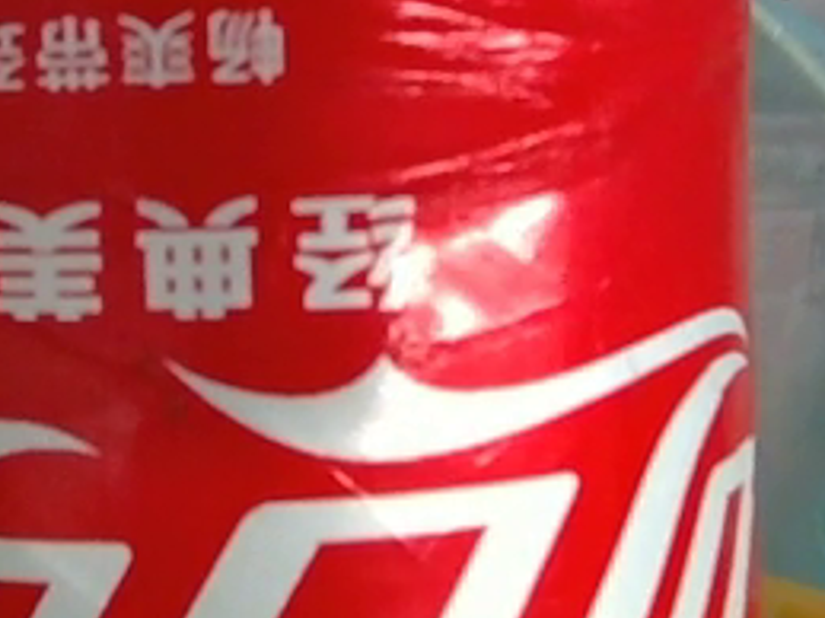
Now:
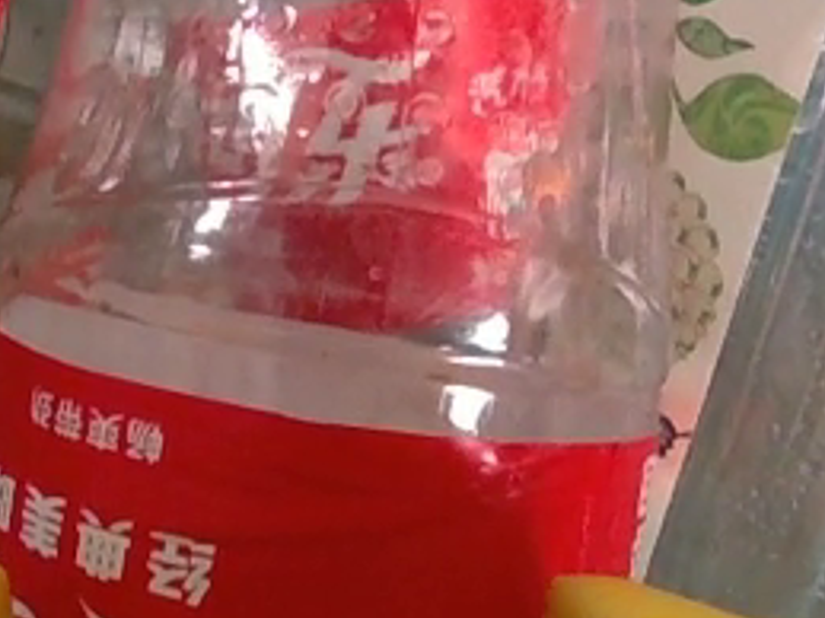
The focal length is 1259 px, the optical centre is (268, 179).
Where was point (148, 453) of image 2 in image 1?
moved
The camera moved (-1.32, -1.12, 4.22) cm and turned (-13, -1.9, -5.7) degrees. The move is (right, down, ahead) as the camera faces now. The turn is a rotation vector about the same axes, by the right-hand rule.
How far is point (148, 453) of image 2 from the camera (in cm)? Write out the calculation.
Match in image 1: it moved, so can't triangulate
Depth ≈ 8.6 cm
